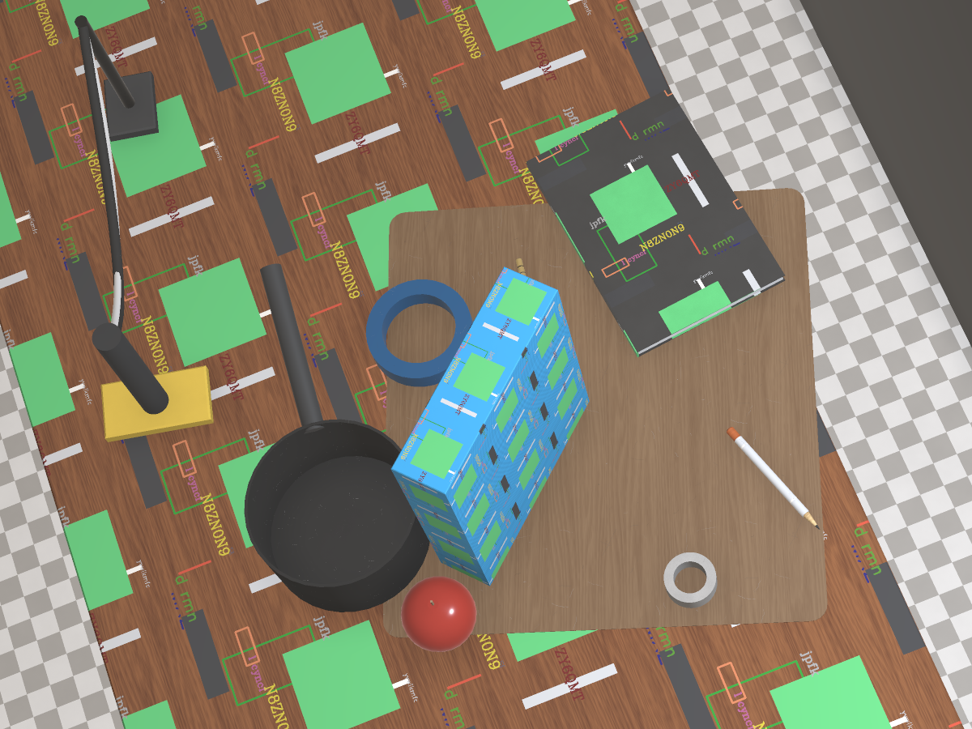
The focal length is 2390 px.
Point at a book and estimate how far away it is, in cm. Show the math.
Position in the image: (654, 222)
Edge pixels: (582, 263), (725, 180)
Span in the image = √((725 - 582)² + (263 - 180)²) = 165 px
Physical span ≈ 17.1 cm
Depth = focal length × physical span / span in the image = 2390 × 17.1 / 165 = 247.7 cm
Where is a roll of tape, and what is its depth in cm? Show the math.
Position in the image: (401, 302)
Edge pixels: (388, 376), (440, 283)
Span in the image = √((440 - 388)² + (376 - 283)²) = 107 px
Physical span ≈ 11.2 cm
Depth = focal length × physical span / span in the image = 2390 × 11.2 / 107 = 250.2 cm
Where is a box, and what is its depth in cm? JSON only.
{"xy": [494, 427], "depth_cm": 213.4}
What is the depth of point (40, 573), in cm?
308.8
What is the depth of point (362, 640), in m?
2.337
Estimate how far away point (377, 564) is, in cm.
235.9
